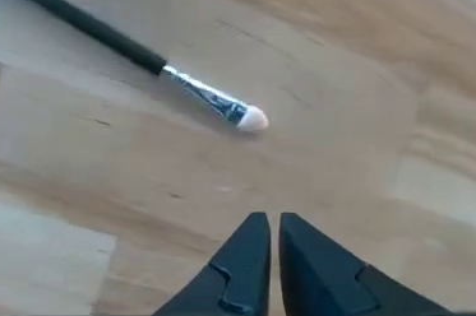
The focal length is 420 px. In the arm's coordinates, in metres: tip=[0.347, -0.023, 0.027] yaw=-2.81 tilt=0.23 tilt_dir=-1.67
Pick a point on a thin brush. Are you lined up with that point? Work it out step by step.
Thin brush: pixel (66, 10)
Going straight down, the gripper lands at: (259, 194)
Error right in the image ≈ -0.062 m
Error up in the image ≈ 0.060 m
Image right, in the arm's axes = (cos(yaw), sin(yaw)) = (cos(-2.81), sin(-2.81)) = (-0.946, -0.326)
Image up, in the arm's axes = (-sin(yaw), cos(yaw)) = (0.326, -0.946)
Move = error right · image right + error up · image up = -0.062 · (-0.946, -0.326) + 0.060 · (0.326, -0.946) = (0.078, -0.037) m
Target = tip + move = (0.347, -0.023) + (0.078, -0.037) = (0.425, -0.060) m
Length of the move = √(0.078² + (-0.037)²) = 0.086 m
Lined up (within 0.02 m)? 0.086 ≥ 0.02, so no
